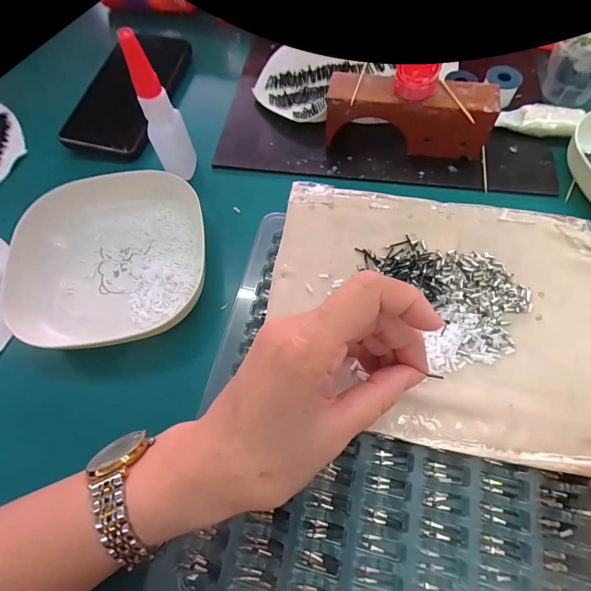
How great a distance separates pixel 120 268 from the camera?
0.284 meters

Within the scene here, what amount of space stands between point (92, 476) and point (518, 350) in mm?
245

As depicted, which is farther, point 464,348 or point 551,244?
point 551,244

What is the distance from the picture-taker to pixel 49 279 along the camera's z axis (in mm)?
272

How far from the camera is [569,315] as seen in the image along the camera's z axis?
232mm

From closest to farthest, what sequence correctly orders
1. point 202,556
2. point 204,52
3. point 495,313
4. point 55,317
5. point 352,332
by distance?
point 352,332 → point 202,556 → point 495,313 → point 55,317 → point 204,52

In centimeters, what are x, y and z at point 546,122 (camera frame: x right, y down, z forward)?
(21.6, -14.9, 31.0)

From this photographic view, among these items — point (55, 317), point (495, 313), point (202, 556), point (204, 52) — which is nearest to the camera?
point (202, 556)

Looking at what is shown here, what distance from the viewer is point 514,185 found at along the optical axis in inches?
11.93

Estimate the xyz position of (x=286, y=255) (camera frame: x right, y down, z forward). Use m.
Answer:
(-0.007, -0.029, 0.260)

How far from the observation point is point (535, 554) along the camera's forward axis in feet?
0.617

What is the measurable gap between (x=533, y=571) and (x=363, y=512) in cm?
8.8

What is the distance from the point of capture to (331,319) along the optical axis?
0.487 ft

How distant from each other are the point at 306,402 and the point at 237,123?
29.0 centimetres

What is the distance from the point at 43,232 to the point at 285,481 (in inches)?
10.21

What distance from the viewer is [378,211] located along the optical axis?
0.274 metres

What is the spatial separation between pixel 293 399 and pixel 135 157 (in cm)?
29.2

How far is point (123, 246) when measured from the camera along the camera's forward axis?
0.961 feet

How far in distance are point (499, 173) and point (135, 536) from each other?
0.355 metres

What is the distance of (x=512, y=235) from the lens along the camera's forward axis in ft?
0.851

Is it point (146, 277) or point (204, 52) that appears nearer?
point (146, 277)

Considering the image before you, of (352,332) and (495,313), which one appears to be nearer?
(352,332)

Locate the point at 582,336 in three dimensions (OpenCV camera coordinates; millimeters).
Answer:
(180, 26, 225)
